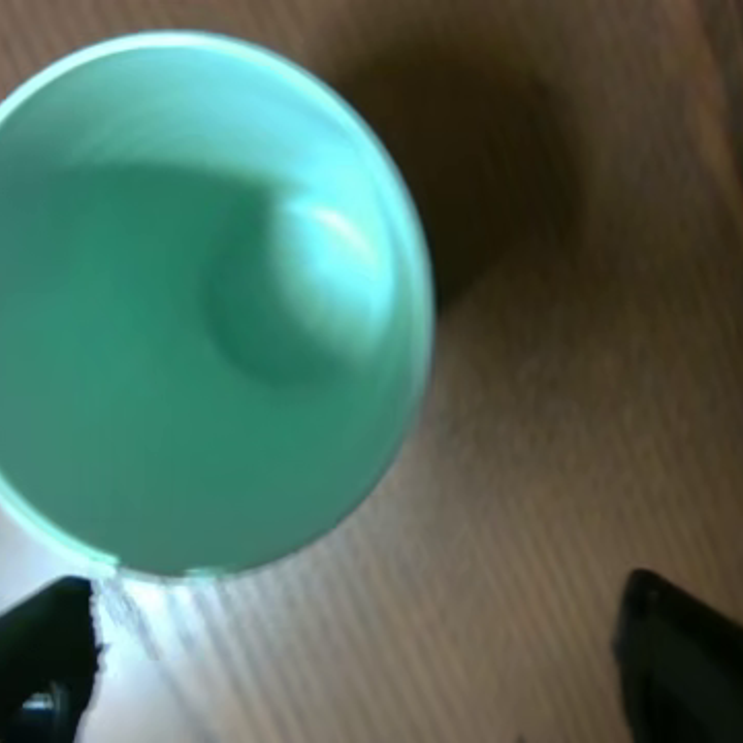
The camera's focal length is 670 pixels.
To line the gripper up with the light blue cup, it needs to move 38mm to the left.
To line the gripper up with the light blue cup in its own frame, it must move 19mm up.
The approach depth from the fingertips to the light blue cup is about 83mm.
